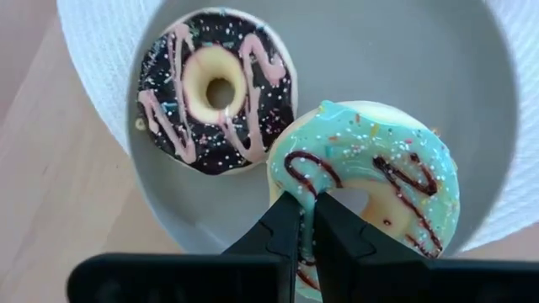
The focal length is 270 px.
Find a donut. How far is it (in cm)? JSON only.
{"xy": [217, 45], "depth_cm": 12.6}
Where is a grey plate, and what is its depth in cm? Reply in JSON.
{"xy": [410, 54], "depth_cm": 14.9}
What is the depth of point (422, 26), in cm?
14.4
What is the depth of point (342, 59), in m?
0.152
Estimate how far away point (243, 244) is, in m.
0.062
